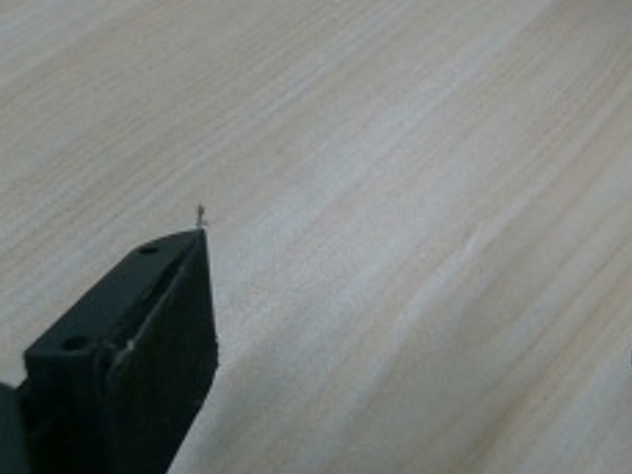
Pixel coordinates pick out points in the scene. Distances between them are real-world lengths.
Operator: Measure pixel (476, 312) to pixel (161, 373), straight line. No need to be exact. Don't use digits.
Robot: three inches
Operator: Can you tell if pixel (161, 373) is closer to the camera than pixel (70, 23)? (yes/no)
Robot: yes
Operator: Say the depth of pixel (343, 348). No need to be exact. Don't use digits.
Robot: five inches
